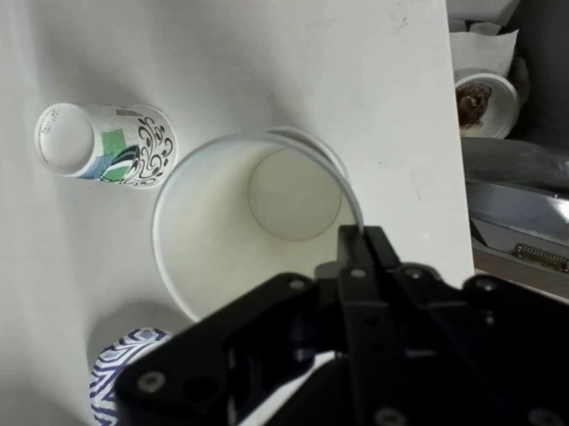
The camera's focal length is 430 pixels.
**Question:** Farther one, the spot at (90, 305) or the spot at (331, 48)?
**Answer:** spot at (90, 305)

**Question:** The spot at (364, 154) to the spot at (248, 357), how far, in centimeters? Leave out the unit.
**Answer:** 33.4

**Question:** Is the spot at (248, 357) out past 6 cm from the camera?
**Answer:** Yes.

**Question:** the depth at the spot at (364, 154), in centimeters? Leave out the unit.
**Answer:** 41.0

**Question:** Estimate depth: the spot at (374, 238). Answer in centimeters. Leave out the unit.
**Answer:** 15.4

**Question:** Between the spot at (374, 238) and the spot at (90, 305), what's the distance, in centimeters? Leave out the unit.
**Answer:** 43.7

